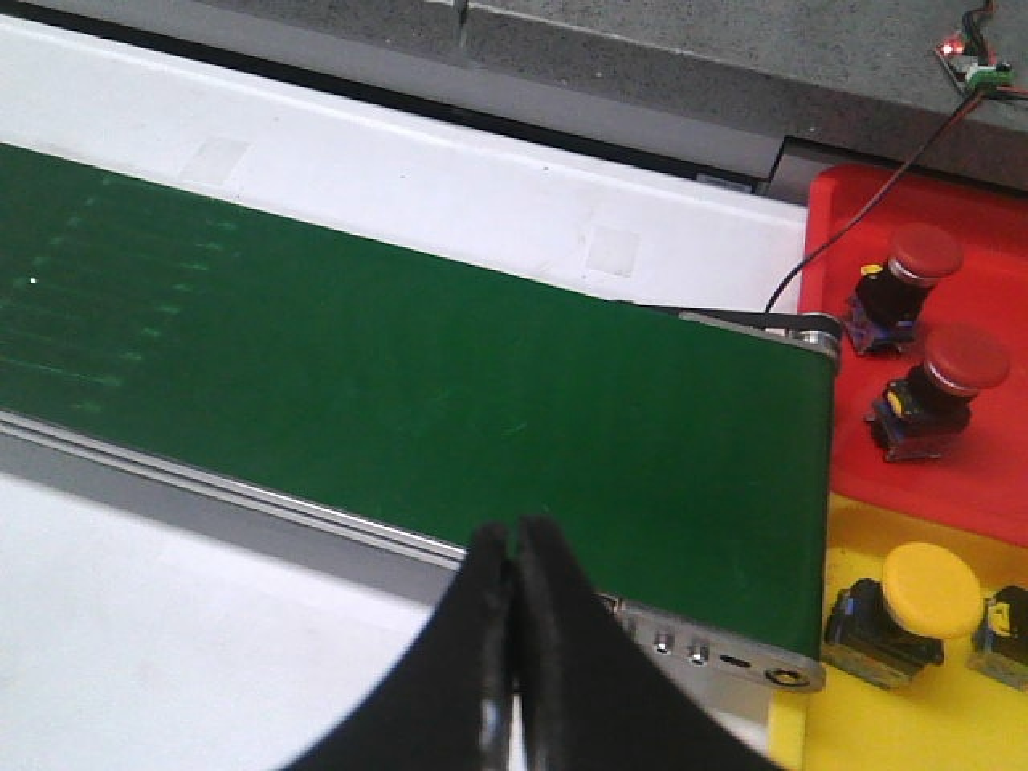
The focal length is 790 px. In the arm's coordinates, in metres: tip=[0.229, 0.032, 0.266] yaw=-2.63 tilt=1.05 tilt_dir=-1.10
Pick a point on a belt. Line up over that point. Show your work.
Belt: at (403, 370)
Going straight down, the gripper lands: below the image
Gap right in the image ≈ -0.042 m
Gap up in the image ≈ 0.178 m
Image right, in the arm's axes = (cos(yaw), sin(yaw)) = (cos(-2.63), sin(-2.63)) = (-0.872, -0.490)
Image up, in the arm's axes = (-sin(yaw), cos(yaw)) = (0.490, -0.872)
Move = gap right × image right + gap up × image up = -0.042 × (-0.872, -0.490) + 0.178 × (0.490, -0.872) = (0.124, -0.135) m
Target = tip + move = (0.229, 0.032) + (0.124, -0.135) = (0.353, -0.103) m
Distance to move = √(0.124² + (-0.135)²) = 0.183 m
Lined up before moving (within 0.02 m)? 0.183 ≥ 0.02, so no
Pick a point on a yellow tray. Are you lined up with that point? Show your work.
Yellow tray: at (868, 538)
Going straight down, the gripper lands: below the image
Gap right in the image ≈ 0.182 m
Gap up in the image ≈ 0.131 m
Image right, in the arm's axes = (cos(yaw), sin(yaw)) = (cos(-2.63), sin(-2.63)) = (-0.872, -0.490)
Image up, in the arm's axes = (-sin(yaw), cos(yaw)) = (0.490, -0.872)
Move = gap right × image right + gap up × image up = 0.182 × (-0.872, -0.490) + 0.131 × (0.490, -0.872) = (-0.095, -0.203) m
Target = tip + move = (0.229, 0.032) + (-0.095, -0.203) = (0.134, -0.171) m
Distance to move = √((-0.095)² + (-0.203)²) = 0.224 m
Lined up (within 0.02 m)? 0.224 ≥ 0.02, so no
